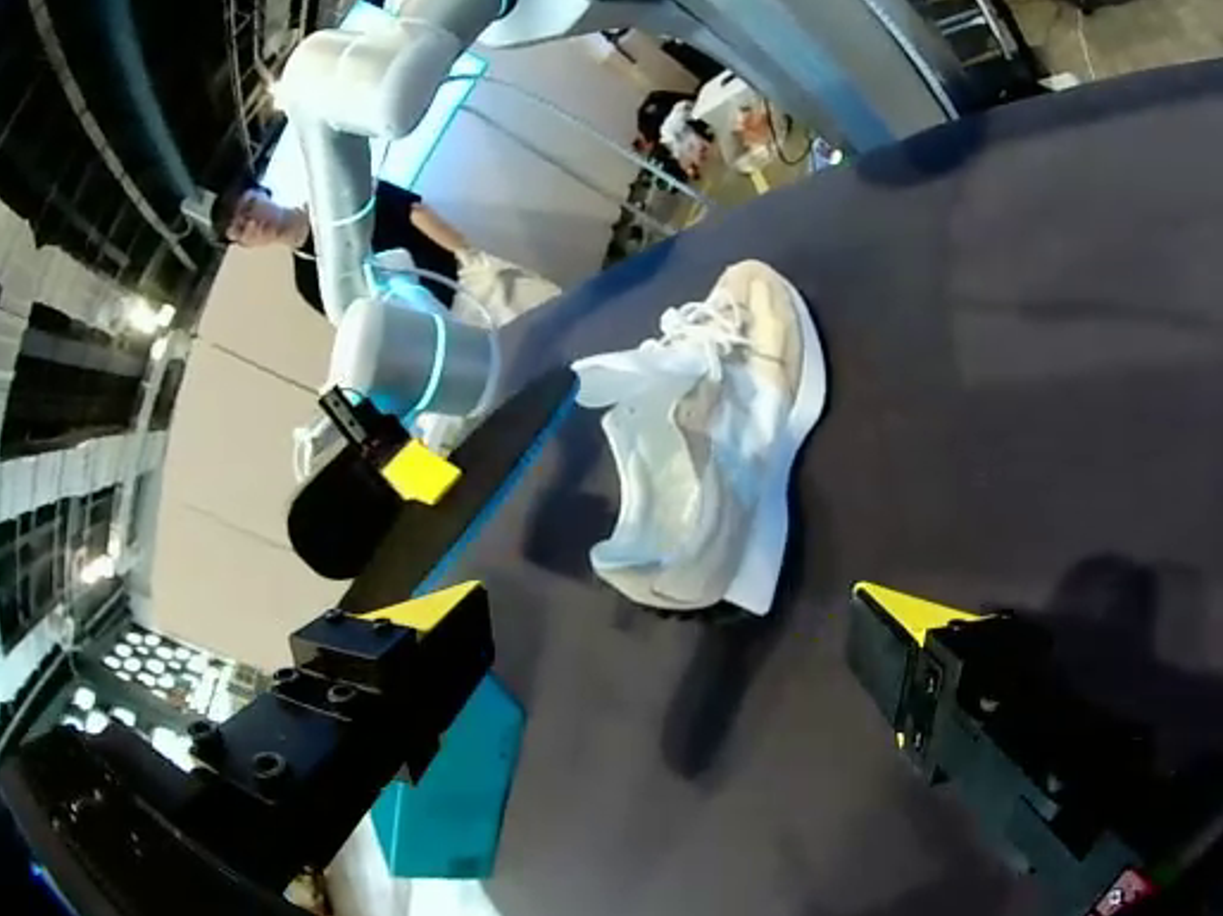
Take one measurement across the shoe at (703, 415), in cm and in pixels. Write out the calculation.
True span ≈ 21.6 cm
Endpoints: (694, 302), (720, 601)
Span in pixels = √((720 − 694)² + (601 − 302)²) = 300 px
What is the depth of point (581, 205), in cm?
257.8
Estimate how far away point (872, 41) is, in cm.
56.2
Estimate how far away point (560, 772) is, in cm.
41.4
